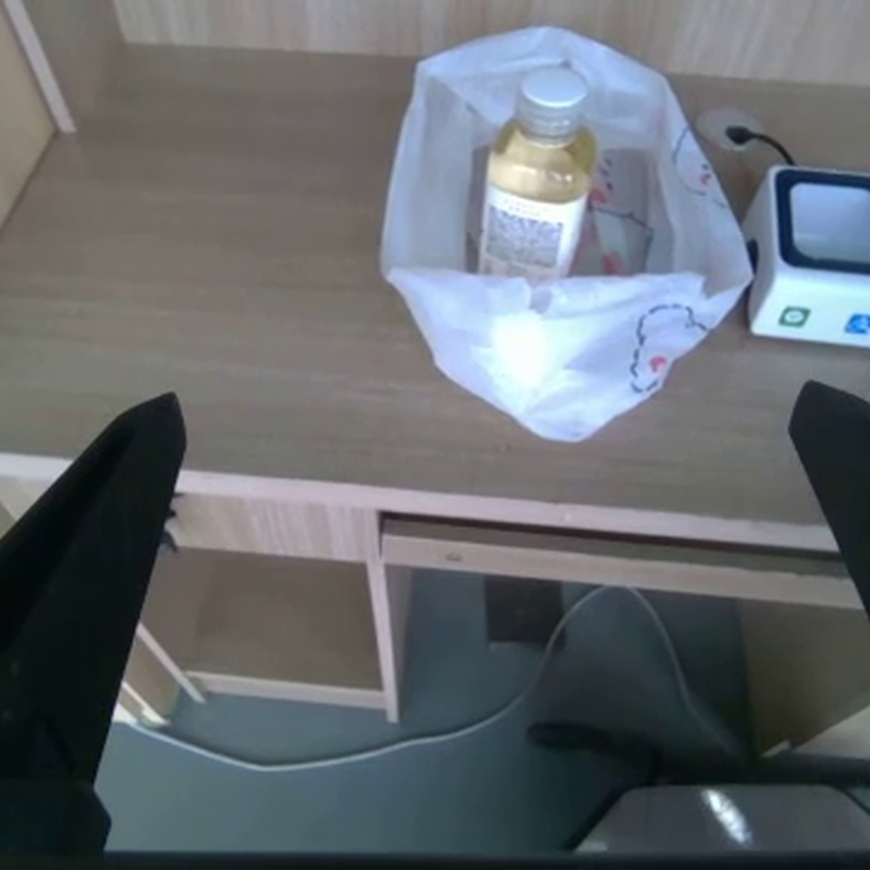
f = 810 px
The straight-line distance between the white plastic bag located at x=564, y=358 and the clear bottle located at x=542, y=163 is 11 centimetres.
